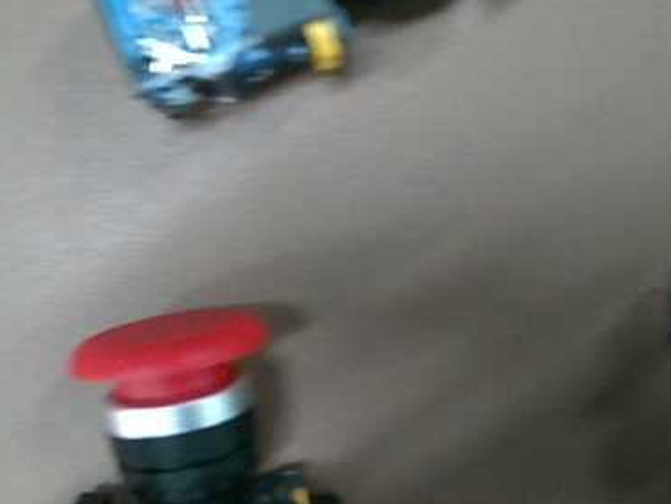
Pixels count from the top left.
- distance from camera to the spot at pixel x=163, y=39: 0.128 m
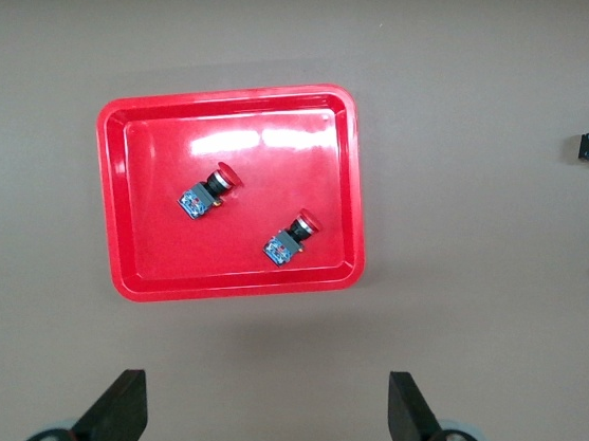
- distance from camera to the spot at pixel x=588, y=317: 0.564 m
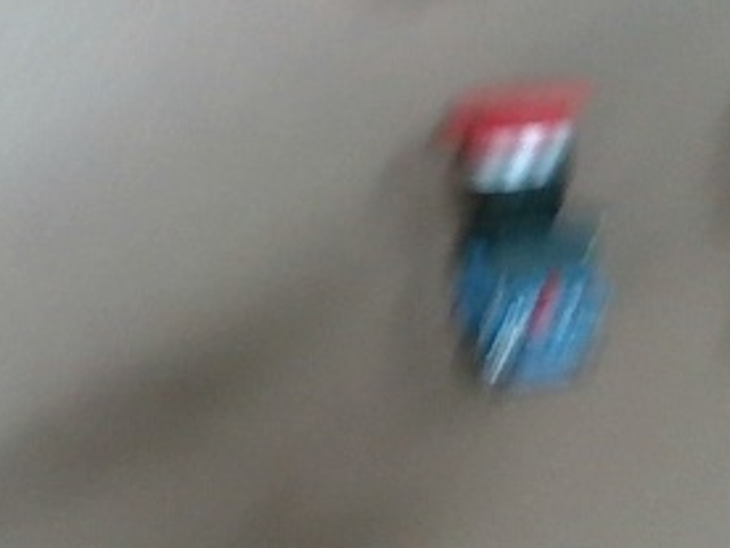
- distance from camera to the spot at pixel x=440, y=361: 0.318 m
